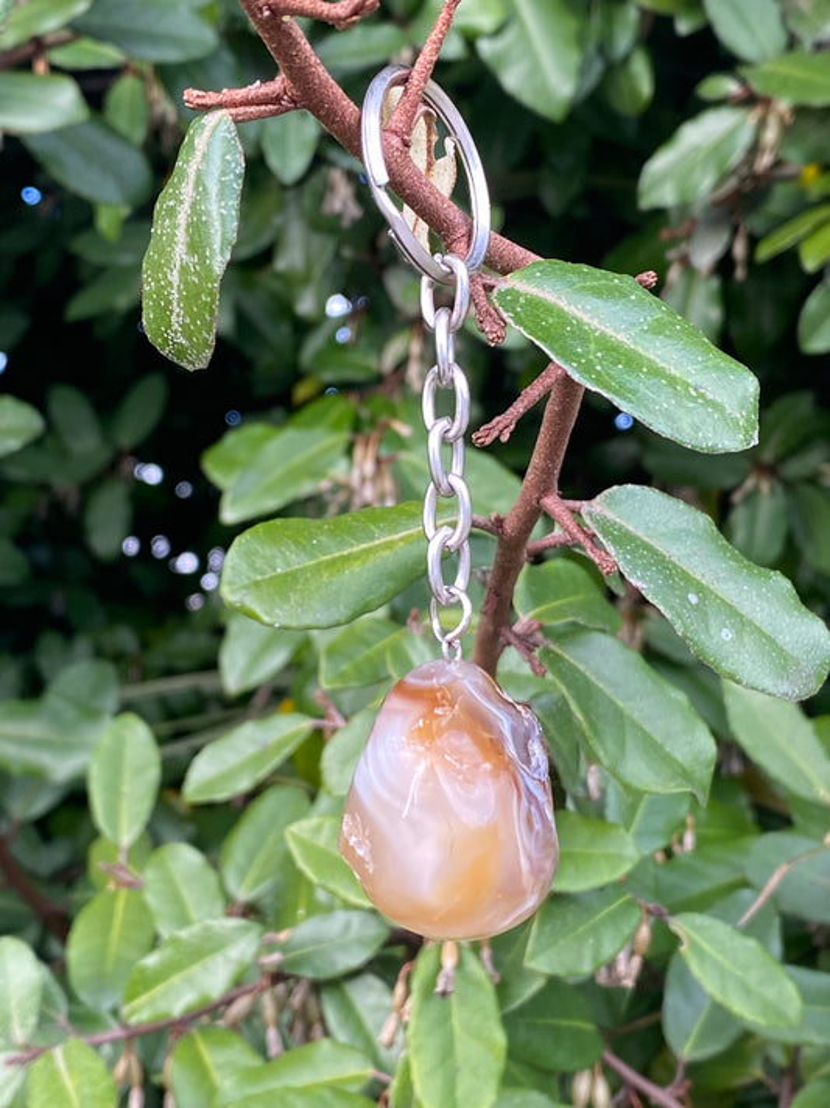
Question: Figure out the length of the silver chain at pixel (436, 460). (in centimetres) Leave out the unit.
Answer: 5.4

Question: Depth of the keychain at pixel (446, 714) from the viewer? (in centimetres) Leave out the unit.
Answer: 21.5

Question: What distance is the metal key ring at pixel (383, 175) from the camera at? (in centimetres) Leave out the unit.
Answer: 20.1

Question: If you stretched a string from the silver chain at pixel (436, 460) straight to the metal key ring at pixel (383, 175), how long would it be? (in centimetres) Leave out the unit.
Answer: 3.8

